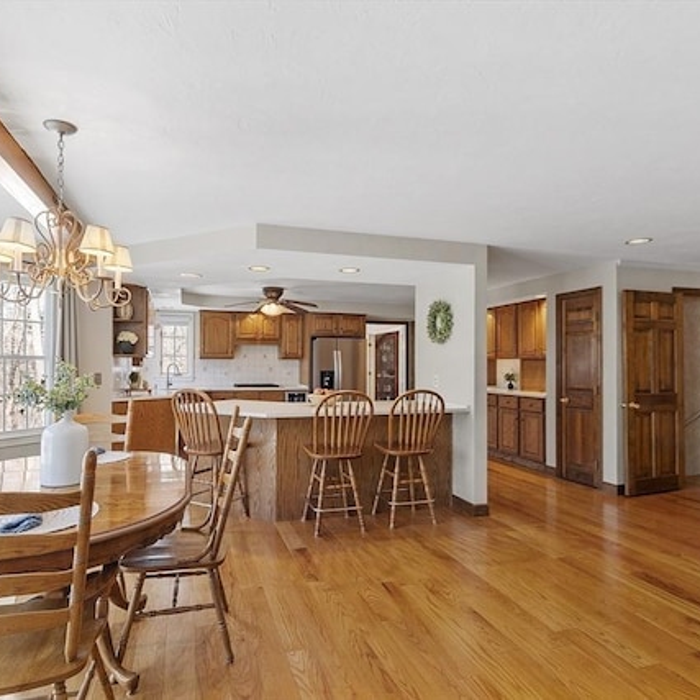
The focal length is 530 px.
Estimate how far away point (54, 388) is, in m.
2.246
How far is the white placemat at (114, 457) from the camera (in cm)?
275.1
